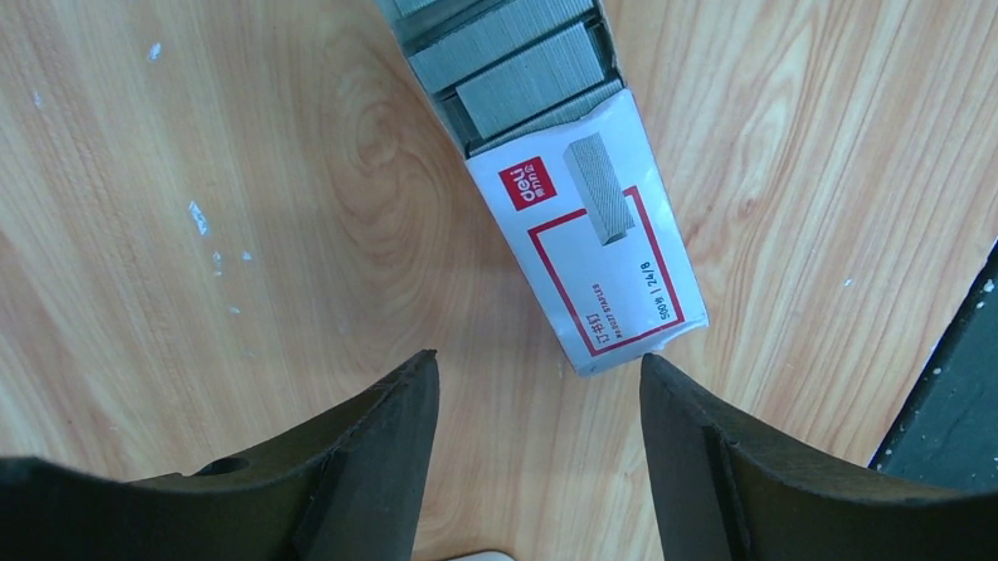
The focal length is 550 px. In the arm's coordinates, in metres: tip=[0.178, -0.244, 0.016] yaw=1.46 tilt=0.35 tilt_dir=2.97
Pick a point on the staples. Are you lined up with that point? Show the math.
Staples: pixel (522, 57)
Spot straight below the gripper: (537, 341)
Error right in the picture ≈ -0.004 m
Error up in the picture ≈ 0.078 m
Picture right, in the arm's axes = (cos(yaw), sin(yaw)) = (cos(1.46), sin(1.46)) = (0.111, 0.994)
Picture up, in the arm's axes = (-sin(yaw), cos(yaw)) = (-0.994, 0.111)
Move = error right × picture right + error up × picture up = -0.004 × (0.111, 0.994) + 0.078 × (-0.994, 0.111) = (-0.078, 0.005) m
Target = tip + move = (0.178, -0.244) + (-0.078, 0.005) = (0.100, -0.239) m
Length of the move = √((-0.078)² + 0.005²) = 0.078 m
Lined up (within 0.02 m)? 0.078 ≥ 0.02, so no
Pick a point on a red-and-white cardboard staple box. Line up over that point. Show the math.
Red-and-white cardboard staple box: pixel (592, 264)
Spot straight below the gripper: (537, 341)
Error right in the picture ≈ 0.013 m
Error up in the picture ≈ 0.032 m
Picture right, in the arm's axes = (cos(yaw), sin(yaw)) = (cos(1.46), sin(1.46)) = (0.111, 0.994)
Picture up, in the arm's axes = (-sin(yaw), cos(yaw)) = (-0.994, 0.111)
Move = error right × picture right + error up × picture up = 0.013 × (0.111, 0.994) + 0.032 × (-0.994, 0.111) = (-0.030, 0.016) m
Target = tip + move = (0.178, -0.244) + (-0.030, 0.016) = (0.148, -0.228) m
Length of the move = √((-0.030)² + 0.016²) = 0.034 m
Already lined up (within 0.02 m)? 0.034 ≥ 0.02, so no
